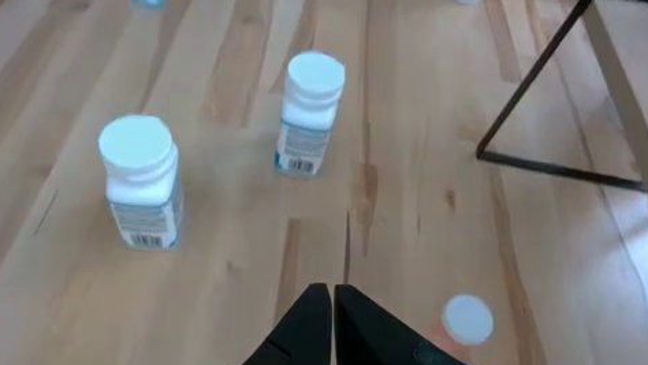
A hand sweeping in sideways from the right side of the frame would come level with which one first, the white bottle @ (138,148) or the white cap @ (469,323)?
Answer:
The white cap
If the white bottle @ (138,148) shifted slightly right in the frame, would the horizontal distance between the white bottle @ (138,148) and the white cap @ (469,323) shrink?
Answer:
Yes
